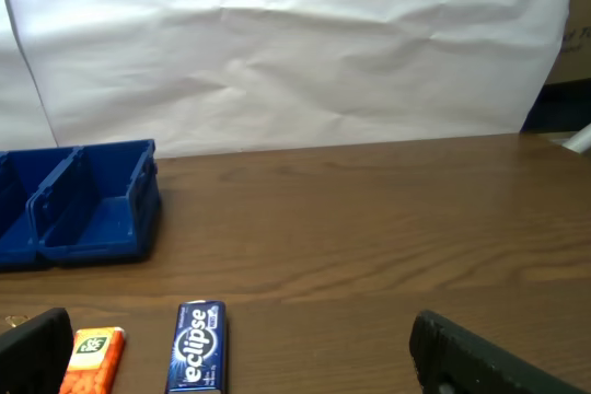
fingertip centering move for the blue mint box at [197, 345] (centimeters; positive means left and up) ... +3.6, -14.3
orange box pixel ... [93, 356]
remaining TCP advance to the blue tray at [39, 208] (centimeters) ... 22.9
